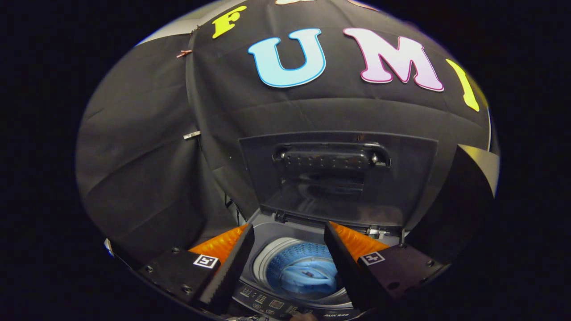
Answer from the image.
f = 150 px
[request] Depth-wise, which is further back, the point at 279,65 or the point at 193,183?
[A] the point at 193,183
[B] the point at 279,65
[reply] A
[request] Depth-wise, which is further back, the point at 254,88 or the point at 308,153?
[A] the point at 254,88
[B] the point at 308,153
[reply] A
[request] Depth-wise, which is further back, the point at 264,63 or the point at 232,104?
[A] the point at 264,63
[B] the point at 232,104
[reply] B
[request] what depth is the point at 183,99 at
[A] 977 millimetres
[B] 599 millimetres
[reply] B
